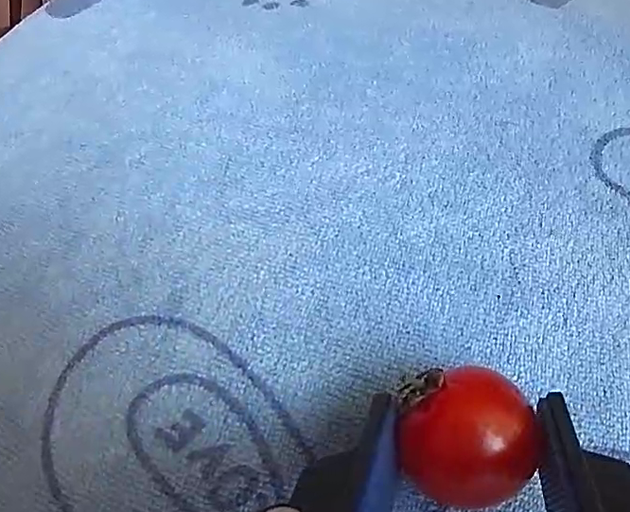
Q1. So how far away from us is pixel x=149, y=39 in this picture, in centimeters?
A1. 22.5

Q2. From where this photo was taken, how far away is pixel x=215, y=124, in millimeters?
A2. 192

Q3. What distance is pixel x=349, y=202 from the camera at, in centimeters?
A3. 17.0

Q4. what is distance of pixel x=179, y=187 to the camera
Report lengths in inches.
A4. 6.8

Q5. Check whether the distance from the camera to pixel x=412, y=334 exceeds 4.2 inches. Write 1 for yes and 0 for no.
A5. 1

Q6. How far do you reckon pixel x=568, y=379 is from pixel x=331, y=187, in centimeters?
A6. 8.8

